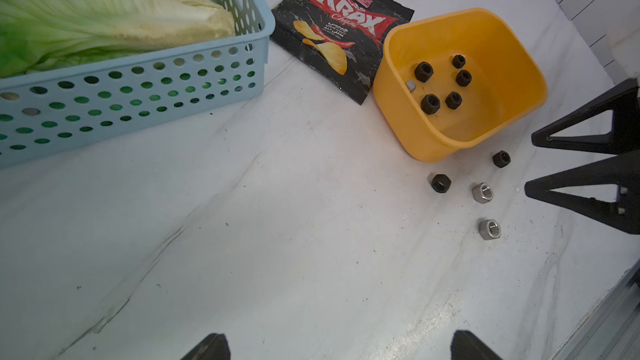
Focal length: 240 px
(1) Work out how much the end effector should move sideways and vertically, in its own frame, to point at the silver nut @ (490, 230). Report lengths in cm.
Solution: 21.9 centimeters right and 8.9 centimeters down
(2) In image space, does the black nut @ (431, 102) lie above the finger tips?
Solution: yep
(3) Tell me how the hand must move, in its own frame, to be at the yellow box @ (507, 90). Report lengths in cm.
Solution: 27.3 centimeters right, 7.0 centimeters up and 34.1 centimeters forward
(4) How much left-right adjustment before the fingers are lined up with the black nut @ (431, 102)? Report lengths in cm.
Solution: 14.5 centimeters right
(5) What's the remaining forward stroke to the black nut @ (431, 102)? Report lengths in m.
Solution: 0.304 meters
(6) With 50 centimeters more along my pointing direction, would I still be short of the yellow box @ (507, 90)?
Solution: nope
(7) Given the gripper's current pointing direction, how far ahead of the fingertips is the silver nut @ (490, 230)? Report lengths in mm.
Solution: 215 millimeters
